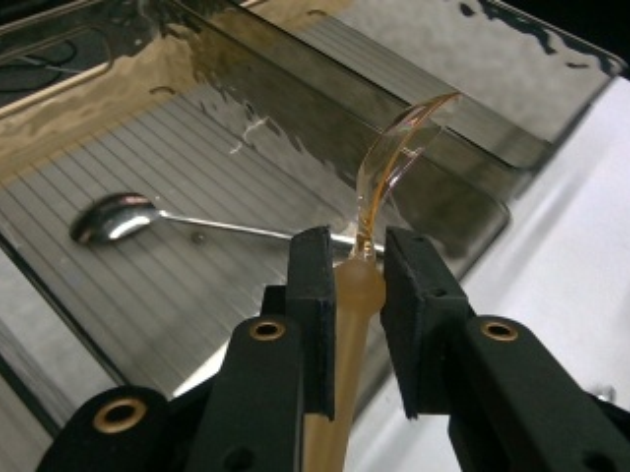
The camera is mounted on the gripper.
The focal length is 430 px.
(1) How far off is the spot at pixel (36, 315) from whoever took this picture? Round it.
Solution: ~21 centimetres
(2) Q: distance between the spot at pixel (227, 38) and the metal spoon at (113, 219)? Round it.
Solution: ~12 centimetres
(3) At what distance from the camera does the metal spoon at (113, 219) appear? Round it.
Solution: ~24 centimetres
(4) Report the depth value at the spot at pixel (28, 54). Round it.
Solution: ~24 centimetres
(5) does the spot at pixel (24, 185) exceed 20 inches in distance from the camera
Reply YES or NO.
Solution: NO
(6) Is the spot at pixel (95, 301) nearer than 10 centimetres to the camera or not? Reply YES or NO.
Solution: NO
